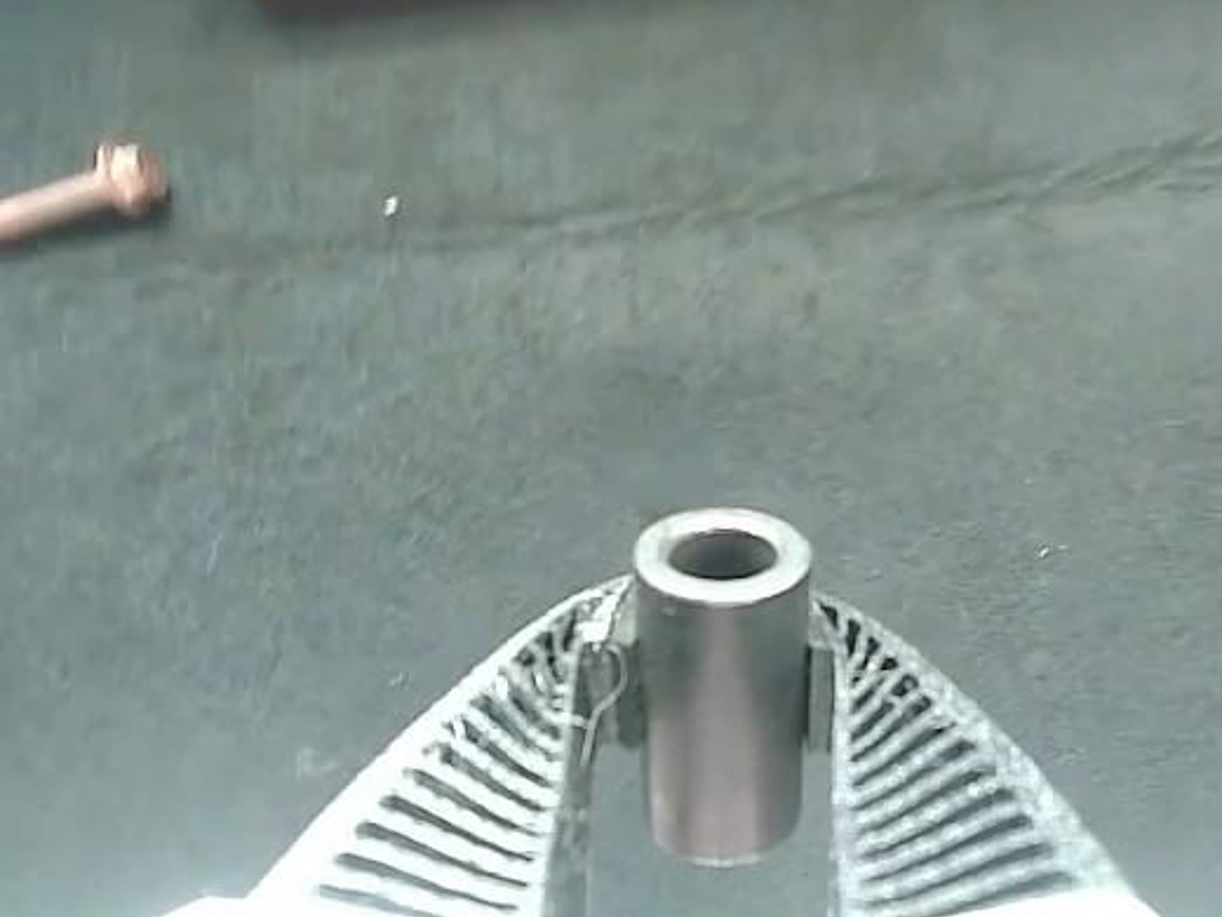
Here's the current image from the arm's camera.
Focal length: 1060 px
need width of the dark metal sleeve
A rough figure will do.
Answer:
0.02 meters
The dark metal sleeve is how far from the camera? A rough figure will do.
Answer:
0.12 meters
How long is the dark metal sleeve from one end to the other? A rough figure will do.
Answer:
0.04 meters
